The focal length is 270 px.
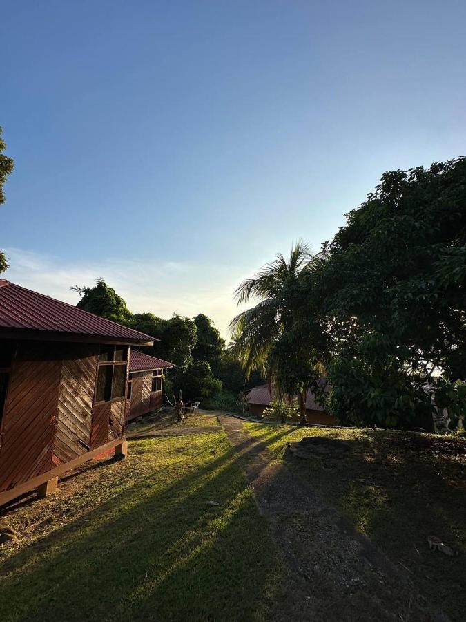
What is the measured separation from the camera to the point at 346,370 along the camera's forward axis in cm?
520

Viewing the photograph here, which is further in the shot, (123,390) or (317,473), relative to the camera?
(123,390)

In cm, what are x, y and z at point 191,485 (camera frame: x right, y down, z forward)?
(-97, 409, 627)

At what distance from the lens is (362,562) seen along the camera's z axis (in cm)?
376

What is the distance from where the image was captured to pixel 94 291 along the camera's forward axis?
81.0 ft

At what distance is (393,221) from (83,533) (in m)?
8.37

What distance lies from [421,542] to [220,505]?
11.2ft

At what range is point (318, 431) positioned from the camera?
1170 centimetres

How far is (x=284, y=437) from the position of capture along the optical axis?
34.6ft

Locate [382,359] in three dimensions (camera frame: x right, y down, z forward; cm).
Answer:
(262, 84, 470)

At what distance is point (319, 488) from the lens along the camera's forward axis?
6035 millimetres

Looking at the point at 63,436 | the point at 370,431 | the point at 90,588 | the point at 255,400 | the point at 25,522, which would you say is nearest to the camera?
the point at 90,588

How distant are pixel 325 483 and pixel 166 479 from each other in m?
3.85

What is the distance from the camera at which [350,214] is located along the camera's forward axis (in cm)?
866

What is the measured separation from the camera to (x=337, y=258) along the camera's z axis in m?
7.29

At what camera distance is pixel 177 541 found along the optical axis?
4.23 meters

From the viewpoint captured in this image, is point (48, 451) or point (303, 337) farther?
point (303, 337)

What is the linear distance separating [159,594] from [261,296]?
35.1 ft

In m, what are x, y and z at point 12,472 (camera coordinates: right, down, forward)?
(-4.26, 3.11, 5.15)

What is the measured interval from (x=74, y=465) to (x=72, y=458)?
0.18m

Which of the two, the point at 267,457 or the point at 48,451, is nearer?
the point at 48,451

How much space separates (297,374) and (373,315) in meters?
3.75

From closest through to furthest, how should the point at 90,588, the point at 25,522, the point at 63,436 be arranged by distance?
the point at 90,588 < the point at 25,522 < the point at 63,436
